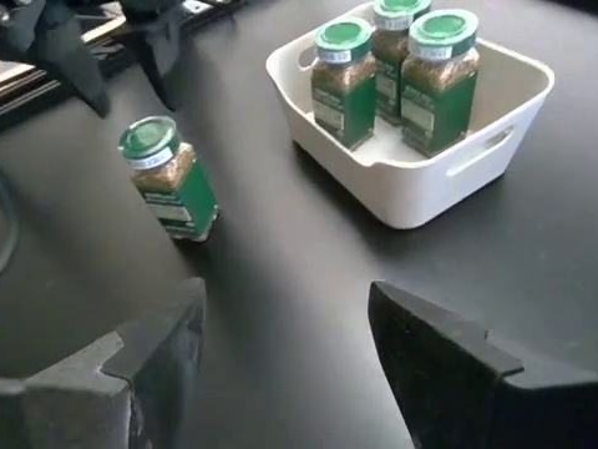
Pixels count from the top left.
To slip past the glossy round green lid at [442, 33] without contact, should the gripper travel along the right or left part of the frame? Format: JSON
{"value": "left"}

In the camera view, which side of the glossy round green lid, right or left, faces away from the gripper? Format: JSON
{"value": "right"}

